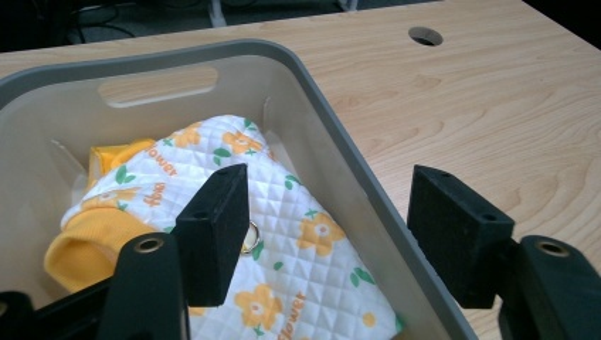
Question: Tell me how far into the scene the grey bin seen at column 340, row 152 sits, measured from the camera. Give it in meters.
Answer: 0.186

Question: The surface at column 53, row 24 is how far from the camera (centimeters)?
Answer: 123.6

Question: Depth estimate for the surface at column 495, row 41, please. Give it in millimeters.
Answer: 437

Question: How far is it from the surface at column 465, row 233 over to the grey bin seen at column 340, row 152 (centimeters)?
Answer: 11.7

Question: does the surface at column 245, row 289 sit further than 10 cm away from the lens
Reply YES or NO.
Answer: YES.

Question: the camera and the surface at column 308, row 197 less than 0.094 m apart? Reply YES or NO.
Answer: NO.

